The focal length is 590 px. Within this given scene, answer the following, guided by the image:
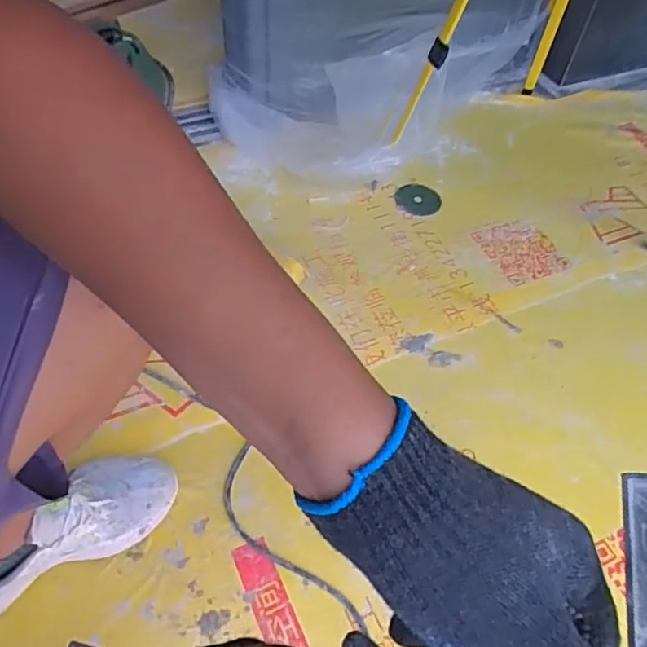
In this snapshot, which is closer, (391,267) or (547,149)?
(391,267)

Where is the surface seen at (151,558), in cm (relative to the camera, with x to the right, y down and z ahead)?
(-20.9, 28.6, 71.5)

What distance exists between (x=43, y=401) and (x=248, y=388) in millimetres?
204

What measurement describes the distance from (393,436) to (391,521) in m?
0.028

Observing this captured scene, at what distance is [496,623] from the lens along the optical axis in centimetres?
18.6

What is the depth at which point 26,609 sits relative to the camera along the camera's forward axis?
669mm

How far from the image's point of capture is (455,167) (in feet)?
3.892

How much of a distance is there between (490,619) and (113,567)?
2.081 feet

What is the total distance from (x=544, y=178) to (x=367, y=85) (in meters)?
0.403

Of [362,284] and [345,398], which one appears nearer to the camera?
[345,398]

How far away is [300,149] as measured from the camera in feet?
3.953

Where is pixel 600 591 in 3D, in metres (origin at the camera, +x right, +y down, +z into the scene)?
(0.107, 0.104, 0.228)

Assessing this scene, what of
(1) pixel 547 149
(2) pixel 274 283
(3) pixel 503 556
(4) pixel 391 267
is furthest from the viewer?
(1) pixel 547 149

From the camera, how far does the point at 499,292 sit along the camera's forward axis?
0.985m

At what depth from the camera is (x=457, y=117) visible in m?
1.270

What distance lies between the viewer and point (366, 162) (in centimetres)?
105.1

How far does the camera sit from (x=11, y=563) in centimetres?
60.1

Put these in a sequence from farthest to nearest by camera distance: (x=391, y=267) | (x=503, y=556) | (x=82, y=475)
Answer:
(x=391, y=267), (x=82, y=475), (x=503, y=556)

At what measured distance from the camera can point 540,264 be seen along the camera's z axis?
103.1 centimetres

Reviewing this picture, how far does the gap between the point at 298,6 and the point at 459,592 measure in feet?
3.418

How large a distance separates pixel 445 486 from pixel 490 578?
32 millimetres

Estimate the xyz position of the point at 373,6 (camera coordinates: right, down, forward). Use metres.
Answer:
(0.089, -0.566, 1.048)

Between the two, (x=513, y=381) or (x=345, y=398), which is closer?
(x=345, y=398)
